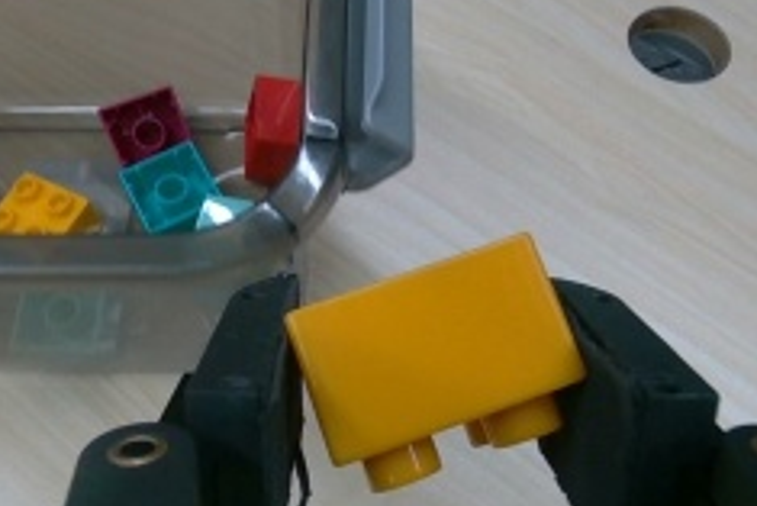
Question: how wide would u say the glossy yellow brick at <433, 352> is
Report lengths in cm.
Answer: Width-wise, the glossy yellow brick at <433, 352> comes in at 1.9 cm.

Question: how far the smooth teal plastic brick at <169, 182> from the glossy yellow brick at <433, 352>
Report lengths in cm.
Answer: The distance of the smooth teal plastic brick at <169, 182> from the glossy yellow brick at <433, 352> is about 22.2 cm.

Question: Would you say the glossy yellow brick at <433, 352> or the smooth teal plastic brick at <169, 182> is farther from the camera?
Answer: In terms of distance to the camera, between the glossy yellow brick at <433, 352> and the smooth teal plastic brick at <169, 182> the larger belongs to the smooth teal plastic brick.

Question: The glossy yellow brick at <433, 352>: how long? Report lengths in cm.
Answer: The overall length of the glossy yellow brick at <433, 352> works out to 3.2 cm.

